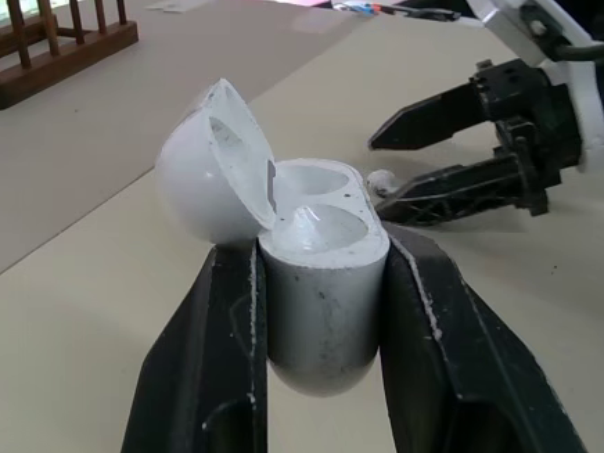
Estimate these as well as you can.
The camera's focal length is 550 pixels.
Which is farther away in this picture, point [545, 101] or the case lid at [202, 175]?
Point [545, 101].
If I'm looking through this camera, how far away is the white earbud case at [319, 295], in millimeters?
Around 79 millimeters.
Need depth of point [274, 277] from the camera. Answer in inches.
Around 3.2 inches.
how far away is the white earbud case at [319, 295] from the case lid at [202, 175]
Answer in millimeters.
Around 24 millimeters.
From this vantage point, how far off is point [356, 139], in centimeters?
Around 35.9 centimeters.
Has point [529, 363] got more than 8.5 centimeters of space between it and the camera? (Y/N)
N.
